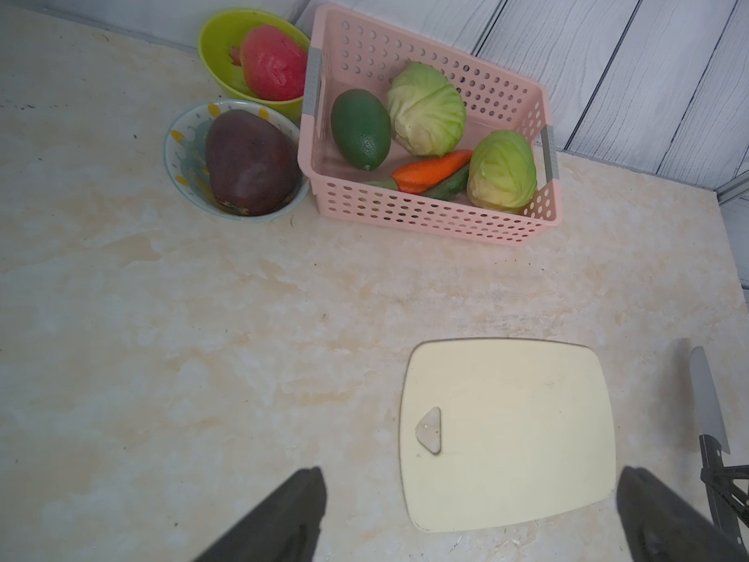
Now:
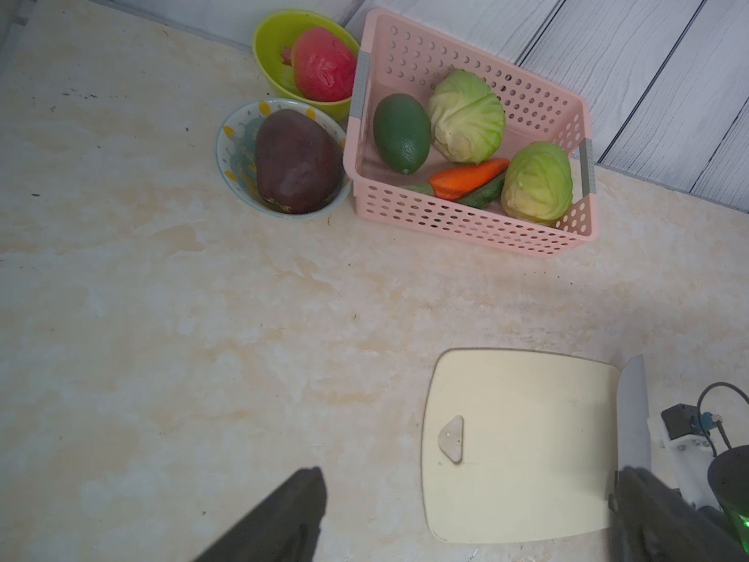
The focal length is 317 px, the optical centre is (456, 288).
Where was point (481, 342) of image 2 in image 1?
[455, 332]
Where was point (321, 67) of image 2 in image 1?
[272, 65]
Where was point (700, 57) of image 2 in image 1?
[652, 39]
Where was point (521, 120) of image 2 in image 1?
[483, 111]
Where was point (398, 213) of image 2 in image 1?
[361, 210]
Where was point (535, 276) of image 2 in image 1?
[506, 264]
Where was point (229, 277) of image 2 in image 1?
[189, 285]
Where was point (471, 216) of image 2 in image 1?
[435, 208]
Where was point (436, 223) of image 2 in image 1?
[401, 217]
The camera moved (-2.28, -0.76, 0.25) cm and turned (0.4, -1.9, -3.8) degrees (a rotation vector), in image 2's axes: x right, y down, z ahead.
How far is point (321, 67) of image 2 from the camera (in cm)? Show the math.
In image 1: (272, 65)
Lens distortion: small, but non-square pixels can throw off triangulation
Depth ≈ 33.2 cm
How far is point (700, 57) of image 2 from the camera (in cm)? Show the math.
In image 1: (652, 39)
Lens distortion: small, but non-square pixels can throw off triangulation
Depth ≈ 42.0 cm
